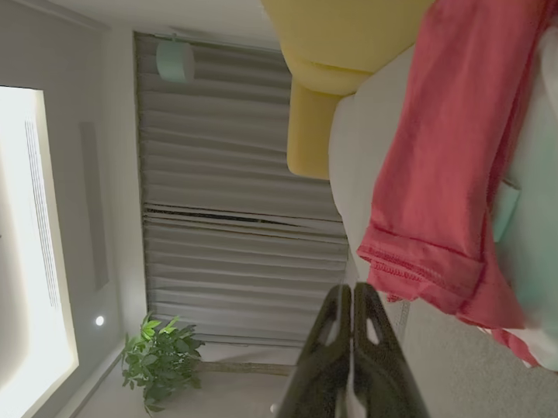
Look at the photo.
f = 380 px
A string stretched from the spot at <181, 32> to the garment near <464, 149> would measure 3.55 m.
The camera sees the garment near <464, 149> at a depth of 0.16 m.
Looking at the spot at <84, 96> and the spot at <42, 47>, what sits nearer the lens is the spot at <42, 47>.
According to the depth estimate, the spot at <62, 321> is 3.36 m from the camera.
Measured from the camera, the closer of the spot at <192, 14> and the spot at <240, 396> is the spot at <192, 14>.
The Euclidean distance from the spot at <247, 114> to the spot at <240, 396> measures 2.59 m.
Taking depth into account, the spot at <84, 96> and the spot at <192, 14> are 1.41 m apart.
